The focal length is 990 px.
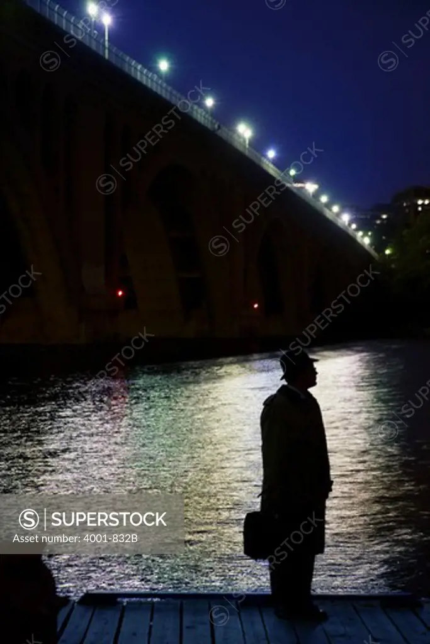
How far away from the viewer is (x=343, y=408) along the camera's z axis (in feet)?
73.1

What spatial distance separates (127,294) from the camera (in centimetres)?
6944

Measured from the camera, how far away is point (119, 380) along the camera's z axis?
1195 inches

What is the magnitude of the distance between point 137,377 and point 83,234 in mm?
7849

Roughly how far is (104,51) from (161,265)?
23.6 m

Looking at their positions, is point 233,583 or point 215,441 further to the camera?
point 215,441

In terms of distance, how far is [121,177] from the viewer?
41.8 m

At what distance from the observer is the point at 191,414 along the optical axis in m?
21.4

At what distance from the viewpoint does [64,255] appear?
117 ft

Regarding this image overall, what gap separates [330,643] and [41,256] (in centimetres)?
3079

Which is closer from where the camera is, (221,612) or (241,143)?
(221,612)

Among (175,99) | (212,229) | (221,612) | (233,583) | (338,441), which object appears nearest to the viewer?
(221,612)

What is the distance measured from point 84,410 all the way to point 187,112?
29.2 m

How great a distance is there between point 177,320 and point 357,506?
48710mm

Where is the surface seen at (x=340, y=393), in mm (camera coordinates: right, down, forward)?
(3277, 1869, 25984)

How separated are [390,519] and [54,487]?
4366 mm

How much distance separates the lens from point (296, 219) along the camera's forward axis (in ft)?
253

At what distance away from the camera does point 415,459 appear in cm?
1556

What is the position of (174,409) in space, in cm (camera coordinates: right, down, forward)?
(-91, 197, 2241)

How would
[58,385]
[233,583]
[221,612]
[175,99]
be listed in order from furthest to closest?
[175,99] > [58,385] > [233,583] > [221,612]

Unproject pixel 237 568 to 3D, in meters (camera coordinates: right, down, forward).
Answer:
(0.21, 2.32, 9.37)

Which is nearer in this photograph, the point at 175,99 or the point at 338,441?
the point at 338,441

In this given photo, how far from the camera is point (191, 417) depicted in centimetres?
2072
